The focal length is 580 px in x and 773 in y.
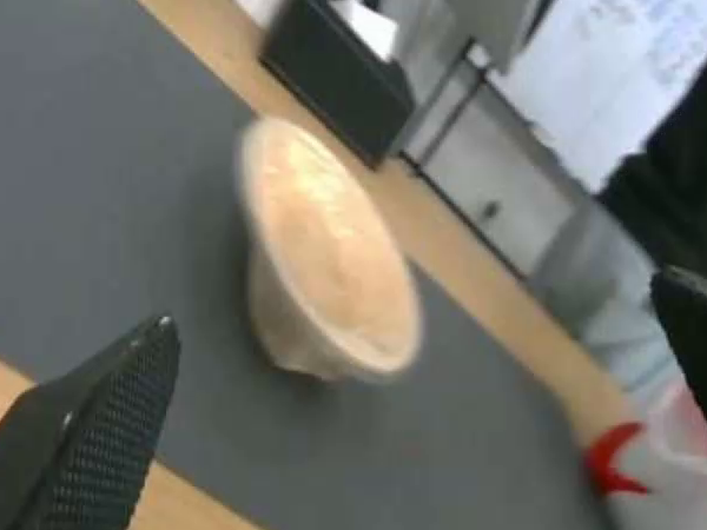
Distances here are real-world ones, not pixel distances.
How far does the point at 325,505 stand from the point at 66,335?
0.158m

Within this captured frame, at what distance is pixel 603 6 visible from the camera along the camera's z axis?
104.23 inches

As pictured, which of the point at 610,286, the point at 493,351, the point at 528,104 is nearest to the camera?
the point at 493,351

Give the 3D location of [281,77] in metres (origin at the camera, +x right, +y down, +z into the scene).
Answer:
(-0.093, -0.180, 0.737)

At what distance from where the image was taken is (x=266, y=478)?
32.0cm

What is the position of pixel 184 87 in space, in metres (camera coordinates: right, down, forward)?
(-0.155, -0.122, 0.530)

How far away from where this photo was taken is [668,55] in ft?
8.896

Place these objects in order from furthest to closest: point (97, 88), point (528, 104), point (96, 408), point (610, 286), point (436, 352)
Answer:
1. point (528, 104)
2. point (610, 286)
3. point (436, 352)
4. point (97, 88)
5. point (96, 408)

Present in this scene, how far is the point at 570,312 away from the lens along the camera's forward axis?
3.972ft

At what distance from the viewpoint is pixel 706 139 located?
1092mm

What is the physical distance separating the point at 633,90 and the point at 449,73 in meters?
0.901

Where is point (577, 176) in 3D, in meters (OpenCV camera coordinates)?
(1.165, -0.344, 2.964)

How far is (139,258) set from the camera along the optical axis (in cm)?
35.3

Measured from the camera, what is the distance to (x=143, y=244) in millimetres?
363

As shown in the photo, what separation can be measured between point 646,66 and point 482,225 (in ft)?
3.398

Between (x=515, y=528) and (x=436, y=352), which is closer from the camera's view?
(x=515, y=528)

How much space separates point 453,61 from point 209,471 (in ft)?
8.982

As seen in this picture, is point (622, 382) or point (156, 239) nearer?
point (156, 239)

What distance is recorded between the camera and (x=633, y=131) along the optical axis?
112.78 inches

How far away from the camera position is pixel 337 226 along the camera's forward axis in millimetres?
482

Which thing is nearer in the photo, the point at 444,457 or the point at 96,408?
the point at 96,408

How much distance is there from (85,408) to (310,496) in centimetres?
26.4

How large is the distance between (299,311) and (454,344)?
0.342m
